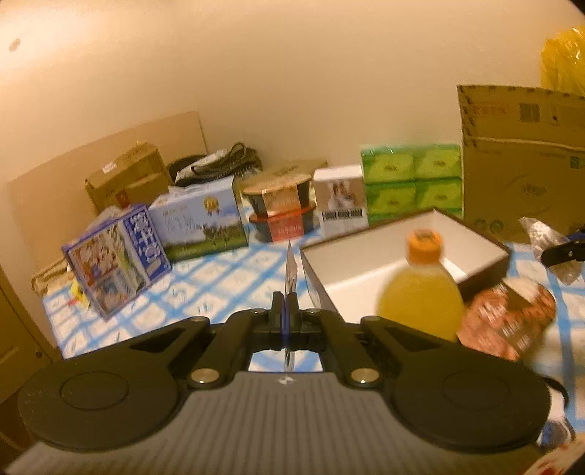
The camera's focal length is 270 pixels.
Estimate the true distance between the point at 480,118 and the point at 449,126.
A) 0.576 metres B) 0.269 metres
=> A) 0.576 metres
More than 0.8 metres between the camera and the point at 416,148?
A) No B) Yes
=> A) No
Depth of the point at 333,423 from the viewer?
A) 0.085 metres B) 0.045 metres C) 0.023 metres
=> B) 0.045 metres
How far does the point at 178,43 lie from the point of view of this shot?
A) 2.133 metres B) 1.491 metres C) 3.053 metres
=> B) 1.491 metres
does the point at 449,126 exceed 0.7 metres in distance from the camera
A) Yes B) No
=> A) Yes
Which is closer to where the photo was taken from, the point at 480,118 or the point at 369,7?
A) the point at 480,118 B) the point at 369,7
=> A) the point at 480,118
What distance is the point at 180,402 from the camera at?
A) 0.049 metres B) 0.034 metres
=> A) 0.049 metres
